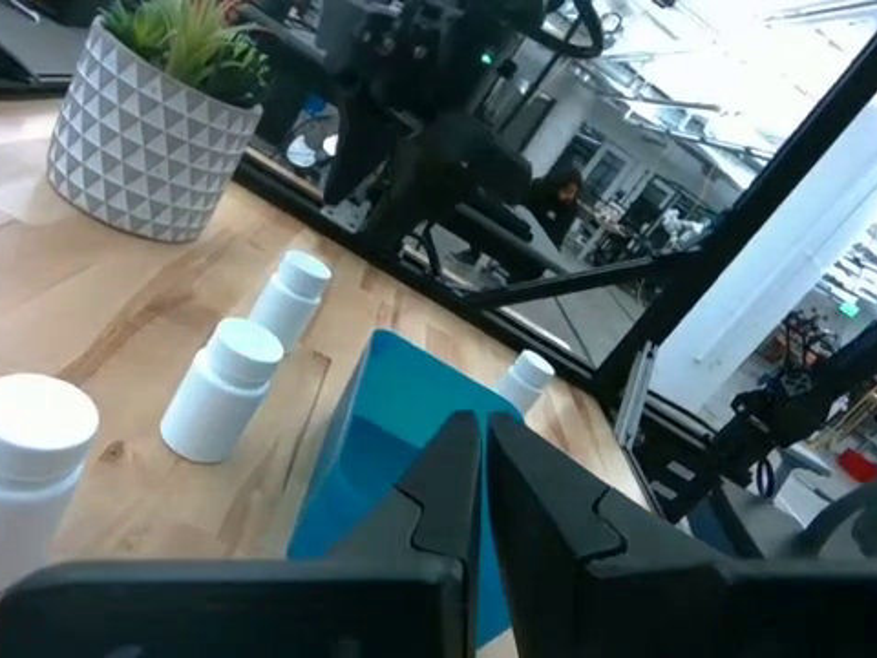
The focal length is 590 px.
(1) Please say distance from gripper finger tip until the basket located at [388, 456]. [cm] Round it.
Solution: Something like 34 cm.
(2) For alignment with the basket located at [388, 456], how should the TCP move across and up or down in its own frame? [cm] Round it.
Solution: Shift 4 cm left and 18 cm down.
